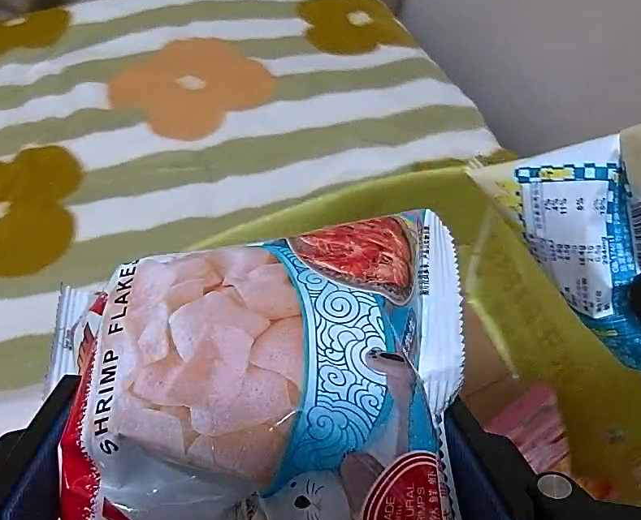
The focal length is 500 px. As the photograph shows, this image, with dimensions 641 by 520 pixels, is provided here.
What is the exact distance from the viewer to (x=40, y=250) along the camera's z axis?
0.589m

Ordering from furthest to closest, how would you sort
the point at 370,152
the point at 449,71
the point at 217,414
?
the point at 449,71
the point at 370,152
the point at 217,414

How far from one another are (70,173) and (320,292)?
697mm

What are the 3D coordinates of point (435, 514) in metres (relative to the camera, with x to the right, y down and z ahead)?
(0.022, 0.047, 0.082)

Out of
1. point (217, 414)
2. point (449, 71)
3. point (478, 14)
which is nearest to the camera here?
point (217, 414)

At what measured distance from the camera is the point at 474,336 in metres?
0.393

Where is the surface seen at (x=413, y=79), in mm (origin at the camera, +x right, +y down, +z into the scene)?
(184, -345, 908)

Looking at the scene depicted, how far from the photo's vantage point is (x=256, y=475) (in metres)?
0.082

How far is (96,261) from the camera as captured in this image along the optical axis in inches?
23.63

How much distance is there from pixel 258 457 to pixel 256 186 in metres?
0.654

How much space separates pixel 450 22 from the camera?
1167mm

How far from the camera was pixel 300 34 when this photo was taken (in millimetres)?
948

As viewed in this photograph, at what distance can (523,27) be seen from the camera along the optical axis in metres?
0.952

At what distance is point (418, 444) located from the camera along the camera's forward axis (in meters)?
0.087

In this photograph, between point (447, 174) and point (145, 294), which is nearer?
point (145, 294)

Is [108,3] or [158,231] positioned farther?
[108,3]

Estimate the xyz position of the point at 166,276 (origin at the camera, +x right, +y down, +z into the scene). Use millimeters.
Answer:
(-32, 3, 101)

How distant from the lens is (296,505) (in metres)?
0.085

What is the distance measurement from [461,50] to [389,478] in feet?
4.154

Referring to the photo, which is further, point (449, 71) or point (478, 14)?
point (449, 71)

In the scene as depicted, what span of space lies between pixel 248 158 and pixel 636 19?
739 millimetres
